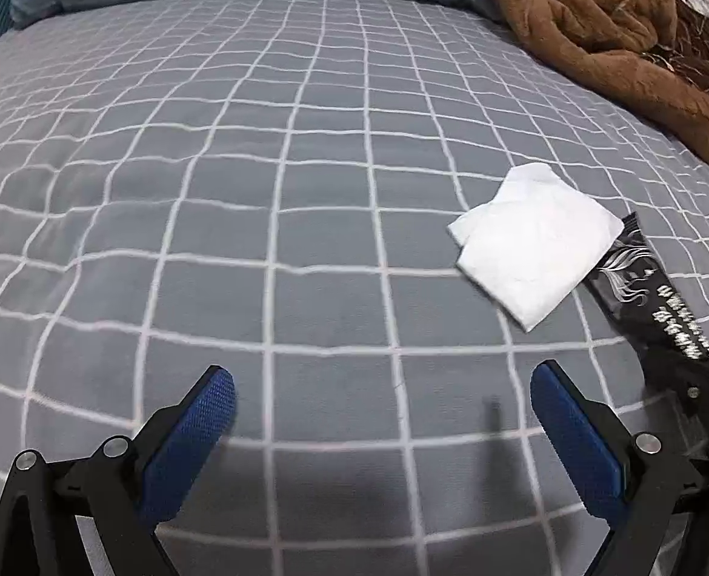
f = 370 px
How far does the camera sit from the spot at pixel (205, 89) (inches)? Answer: 9.5
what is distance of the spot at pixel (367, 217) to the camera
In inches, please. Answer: 7.1
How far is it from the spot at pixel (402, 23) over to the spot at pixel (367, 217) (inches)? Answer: 16.2
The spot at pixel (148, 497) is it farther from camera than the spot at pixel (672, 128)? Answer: No
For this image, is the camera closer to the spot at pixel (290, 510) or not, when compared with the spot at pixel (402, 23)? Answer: Yes
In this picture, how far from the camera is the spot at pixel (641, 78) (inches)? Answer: 13.5
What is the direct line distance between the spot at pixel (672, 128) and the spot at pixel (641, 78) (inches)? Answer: 3.5
